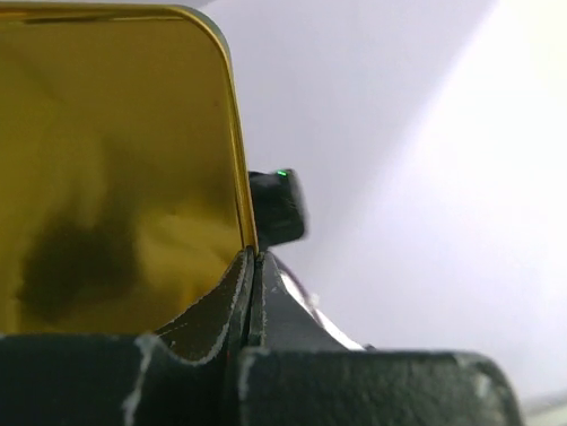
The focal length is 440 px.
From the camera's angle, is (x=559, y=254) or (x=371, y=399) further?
(x=559, y=254)

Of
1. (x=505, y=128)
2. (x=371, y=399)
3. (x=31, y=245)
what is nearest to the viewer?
(x=371, y=399)

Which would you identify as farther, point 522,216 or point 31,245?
point 522,216

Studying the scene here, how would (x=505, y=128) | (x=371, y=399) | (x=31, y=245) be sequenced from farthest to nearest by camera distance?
(x=505, y=128) > (x=31, y=245) > (x=371, y=399)

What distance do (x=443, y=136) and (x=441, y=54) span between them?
0.482 ft

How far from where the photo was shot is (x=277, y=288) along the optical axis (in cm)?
10.7

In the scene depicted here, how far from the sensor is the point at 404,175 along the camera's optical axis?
0.842 m

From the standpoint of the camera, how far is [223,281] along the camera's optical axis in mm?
113

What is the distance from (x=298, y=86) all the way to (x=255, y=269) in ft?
2.564

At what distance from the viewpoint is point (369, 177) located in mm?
855

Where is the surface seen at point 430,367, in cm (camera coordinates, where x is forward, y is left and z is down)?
(3.3, -1.1, 1.1)

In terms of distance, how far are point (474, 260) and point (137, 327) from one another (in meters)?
0.781

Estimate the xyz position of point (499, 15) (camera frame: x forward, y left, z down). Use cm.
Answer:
(77.7, -38.2, -34.9)

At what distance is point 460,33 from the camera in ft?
2.601

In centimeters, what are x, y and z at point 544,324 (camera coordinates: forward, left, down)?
(83.8, -49.3, 21.1)

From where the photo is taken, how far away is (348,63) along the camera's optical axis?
2.742ft

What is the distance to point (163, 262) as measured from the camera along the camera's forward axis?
0.563 feet

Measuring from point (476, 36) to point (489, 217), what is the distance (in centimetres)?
32.9

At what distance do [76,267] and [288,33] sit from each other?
2.573 feet

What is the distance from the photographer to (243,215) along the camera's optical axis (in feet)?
0.576

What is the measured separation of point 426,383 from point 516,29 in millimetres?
909

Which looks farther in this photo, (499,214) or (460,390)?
(499,214)

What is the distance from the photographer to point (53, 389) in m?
0.031
